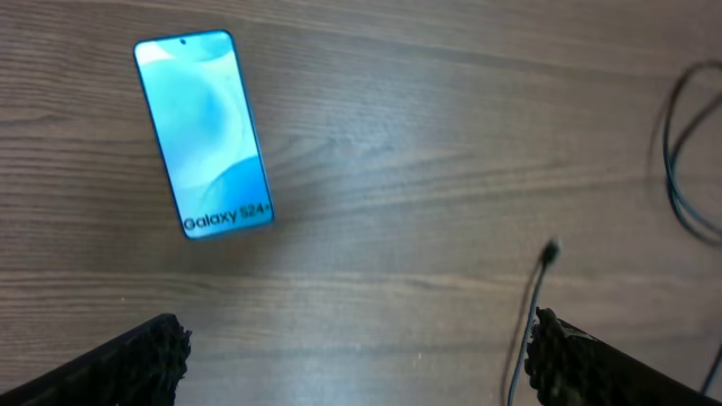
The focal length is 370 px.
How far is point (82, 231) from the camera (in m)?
0.29
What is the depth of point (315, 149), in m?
0.32
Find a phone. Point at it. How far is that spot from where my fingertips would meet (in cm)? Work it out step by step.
Where the fingertips would meet: pixel (358, 333), depth ≈ 9.5 cm
Phone: pixel (203, 133), depth ≈ 29.1 cm
Ahead = object depth - fingertip depth = 29.1 - 9.5 = 19.6 cm
Right of the fingertips ≈ -12.5 cm
Down from the fingertips ≈ -8.9 cm
Distance = sqrt(ahead^2 + right^2 + down^2) = sqrt(19.6^2 + (-12.5)^2 + (-8.9)^2) = 24.9 cm
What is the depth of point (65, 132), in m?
0.28
